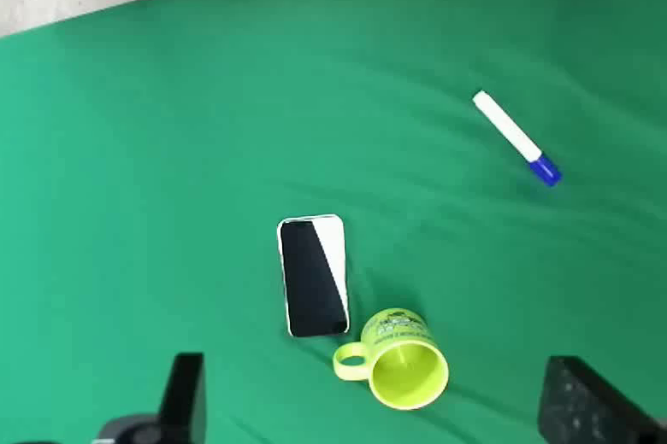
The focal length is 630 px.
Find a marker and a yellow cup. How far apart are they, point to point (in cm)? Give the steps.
Marker: at (543, 167), depth ≈ 67.8 cm
Yellow cup: at (403, 366), depth ≈ 74.3 cm
Gap in the image plane ≈ 26.0 cm
Depth gap = 74.3 − 67.8 = 6.5 cm
Total distance = √(gap in the image plane² + depth gap²) = √(26.0² + 6.5²) = 26.8 cm
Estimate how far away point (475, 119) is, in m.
0.673
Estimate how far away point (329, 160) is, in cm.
69.4
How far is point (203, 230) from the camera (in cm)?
73.0
